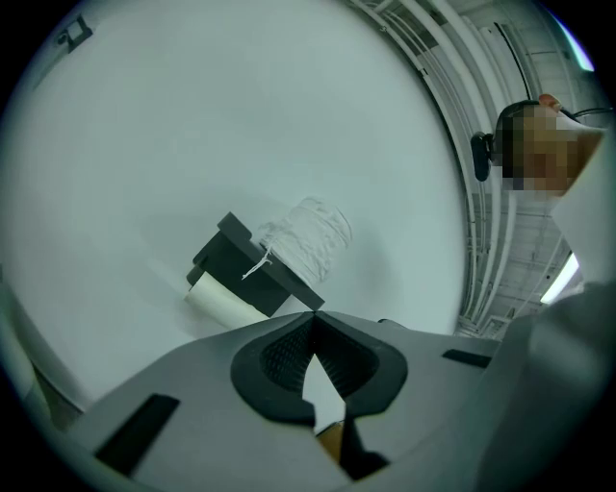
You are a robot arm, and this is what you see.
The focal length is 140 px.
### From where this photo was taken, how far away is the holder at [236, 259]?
I'd say 217 millimeters.

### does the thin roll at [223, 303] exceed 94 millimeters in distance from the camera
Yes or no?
yes

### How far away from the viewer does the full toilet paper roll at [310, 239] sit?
168 millimeters, roughly.

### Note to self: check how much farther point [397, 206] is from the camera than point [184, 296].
It's 208 millimeters farther away.

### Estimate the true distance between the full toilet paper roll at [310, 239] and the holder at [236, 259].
About 131 millimeters, straight-line.

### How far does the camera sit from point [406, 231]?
About 430 millimeters.

